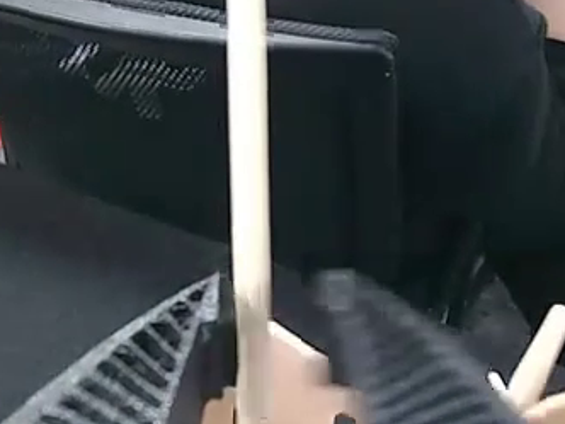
### If I'm looking through this camera, how far away is point (x=7, y=336)?
36.6 centimetres

### Of the held chopstick @ (x=247, y=17) and point (x=422, y=5), which one is farther from the camera?
Point (x=422, y=5)

### From the camera's point of view, is point (x=468, y=60) more than 20 centimetres away?
Yep

